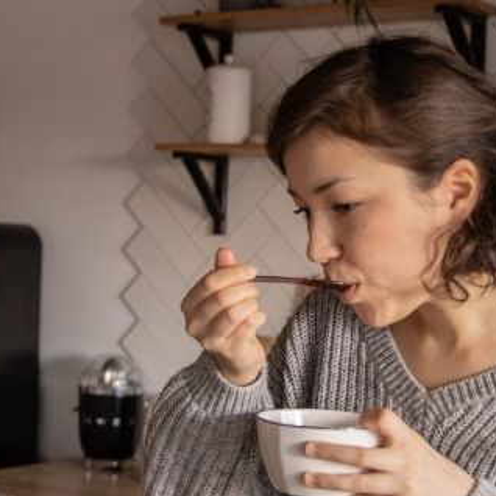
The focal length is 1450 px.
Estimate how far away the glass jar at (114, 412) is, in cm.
324.4
